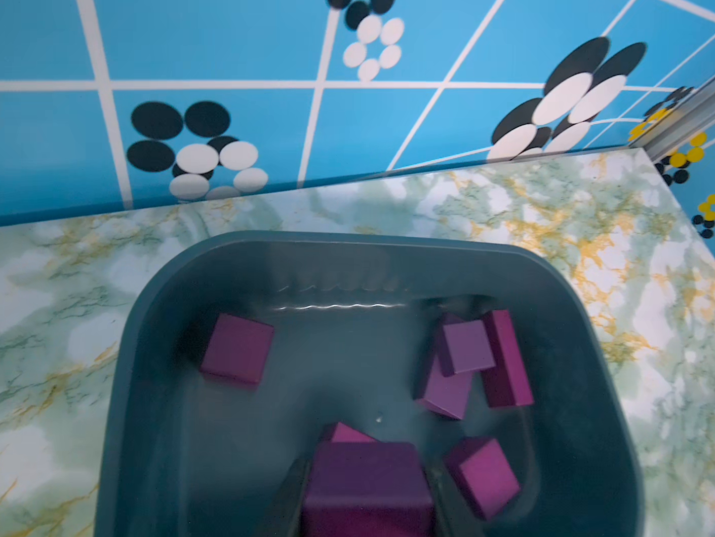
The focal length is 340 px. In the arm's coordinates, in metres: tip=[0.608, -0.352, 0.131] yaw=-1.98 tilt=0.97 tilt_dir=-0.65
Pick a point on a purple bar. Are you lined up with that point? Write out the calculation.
Purple bar: at (366, 524)
Where the gripper would land if it went straight down: (361, 474)
Error right in the picture ≈ -0.006 m
Error up in the picture ≈ -0.008 m
Picture right, in the arm's axes = (cos(yaw), sin(yaw)) = (cos(-1.98), sin(-1.98)) = (-0.398, -0.917)
Picture up, in the arm's axes = (-sin(yaw), cos(yaw)) = (0.917, -0.398)
Move = error right × picture right + error up × picture up = -0.006 × (-0.398, -0.917) + (-0.008) × (0.917, -0.398) = (-0.005, 0.009) m
Goal = tip + move = (0.608, -0.352) + (-0.005, 0.009) = (0.603, -0.343) m
Length of the move = √((-0.005)² + 0.009²) = 0.010 m
Lined up (within 0.02 m)? 0.010 < 0.02, so yes
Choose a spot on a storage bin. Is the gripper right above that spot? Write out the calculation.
Storage bin: at (152, 365)
Where the gripper would land if it went straight down: (361, 474)
Error right in the picture ≈ -0.071 m
Error up in the picture ≈ 0.037 m
Picture right, in the arm's axes = (cos(yaw), sin(yaw)) = (cos(-1.98), sin(-1.98)) = (-0.398, -0.917)
Picture up, in the arm's axes = (-sin(yaw), cos(yaw)) = (0.917, -0.398)
Move = error right × picture right + error up × picture up = -0.071 × (-0.398, -0.917) + 0.037 × (0.917, -0.398) = (0.062, 0.050) m
Goal = tip + move = (0.608, -0.352) + (0.062, 0.050) = (0.670, -0.302) m
Length of the move = √(0.062² + 0.050²) = 0.080 m
Lined up (within 0.02 m)? 0.080 ≥ 0.02, so no
